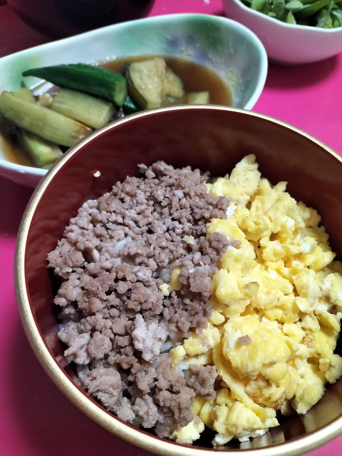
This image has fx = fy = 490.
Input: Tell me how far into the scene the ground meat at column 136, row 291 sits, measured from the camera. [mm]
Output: 191 mm.
